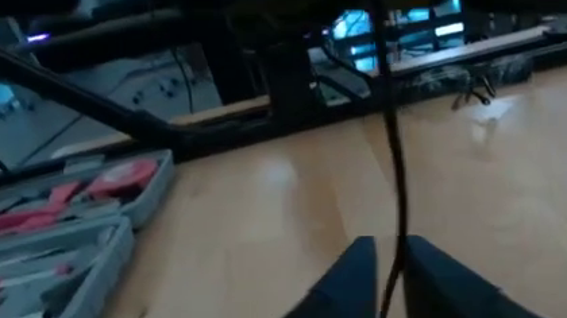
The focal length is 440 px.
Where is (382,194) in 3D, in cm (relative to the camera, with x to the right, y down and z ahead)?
(7.6, 2.7, 32.7)

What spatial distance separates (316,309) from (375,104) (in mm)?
433

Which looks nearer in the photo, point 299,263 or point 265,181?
point 299,263

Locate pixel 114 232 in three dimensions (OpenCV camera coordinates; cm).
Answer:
(-12.4, 5.5, 34.5)

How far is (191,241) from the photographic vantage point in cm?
34.6

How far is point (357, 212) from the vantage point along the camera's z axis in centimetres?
31.5

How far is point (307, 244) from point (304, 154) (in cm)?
15.1

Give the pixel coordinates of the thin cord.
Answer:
(400, 185)

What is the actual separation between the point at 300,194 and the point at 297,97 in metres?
0.153

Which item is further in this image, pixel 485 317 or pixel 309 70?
pixel 309 70

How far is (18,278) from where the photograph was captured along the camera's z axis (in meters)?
0.327

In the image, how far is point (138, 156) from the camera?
0.479m

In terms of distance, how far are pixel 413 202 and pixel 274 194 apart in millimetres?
122

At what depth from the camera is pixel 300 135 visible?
0.482 meters

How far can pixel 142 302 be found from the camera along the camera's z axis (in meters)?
0.293

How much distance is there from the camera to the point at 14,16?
0.106 metres

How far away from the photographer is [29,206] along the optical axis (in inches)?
17.49

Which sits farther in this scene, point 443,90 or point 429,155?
point 443,90
